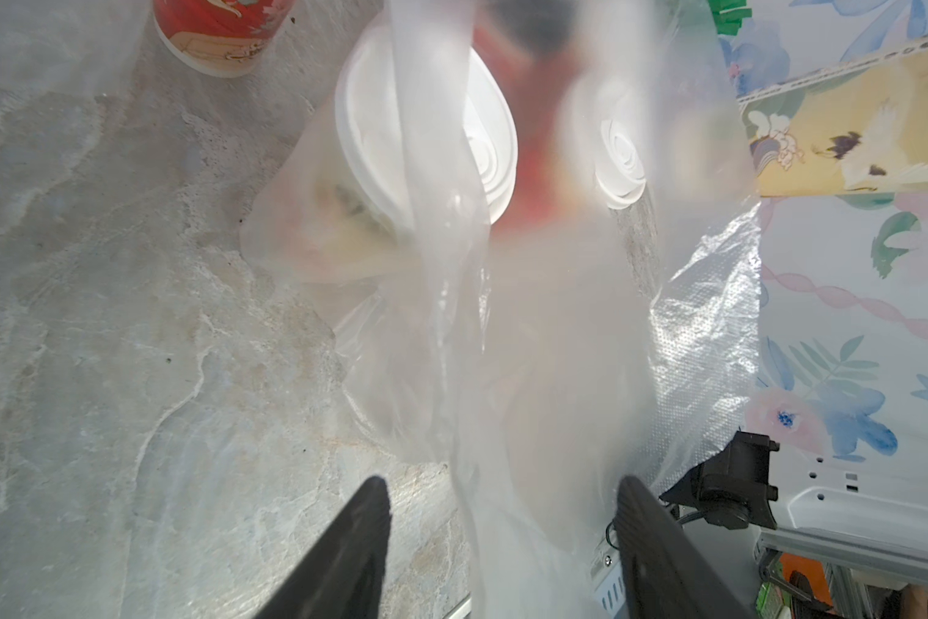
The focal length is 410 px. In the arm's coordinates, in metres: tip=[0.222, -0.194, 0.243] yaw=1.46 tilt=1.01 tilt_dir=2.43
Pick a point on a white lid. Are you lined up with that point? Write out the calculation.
White lid: at (366, 88)
Going straight down, the gripper lands at: (263, 432)
Gap right in the image ≈ -0.025 m, ignoring height (the point only appears right of the landing spot because of the viewpoint)
Gap up in the image ≈ 0.123 m
Image right, in the arm's axes = (cos(yaw), sin(yaw)) = (cos(1.46), sin(1.46)) = (0.111, 0.994)
Image up, in the arm's axes = (-sin(yaw), cos(yaw)) = (-0.994, 0.111)
Move = gap right · image right + gap up · image up = -0.025 · (0.111, 0.994) + 0.123 · (-0.994, 0.111) = (-0.125, -0.011) m
Target = tip + move = (0.222, -0.194) + (-0.125, -0.011) = (0.097, -0.205) m
Length of the move = √((-0.125)² + (-0.011)²) = 0.125 m
Lined up (within 0.02 m)? 0.125 ≥ 0.02, so no
